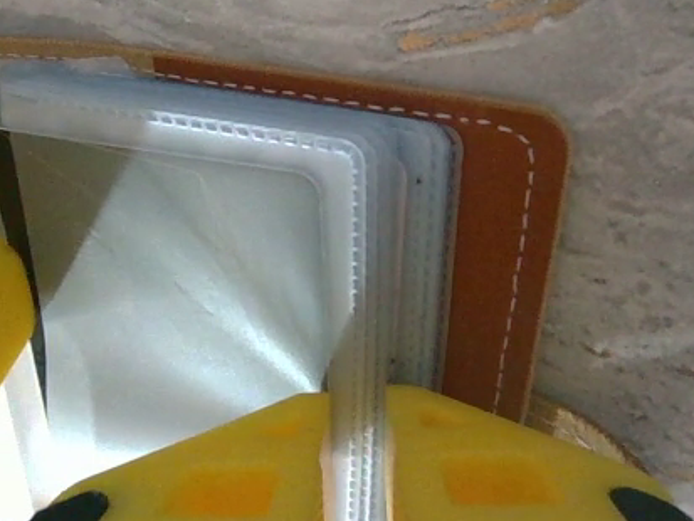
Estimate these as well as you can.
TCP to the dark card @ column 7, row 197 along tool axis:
0.8 inches
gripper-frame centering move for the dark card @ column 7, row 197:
Left 2.1 inches, up 1.0 inches
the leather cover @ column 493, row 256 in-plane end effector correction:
Right 0.7 inches, up 1.0 inches
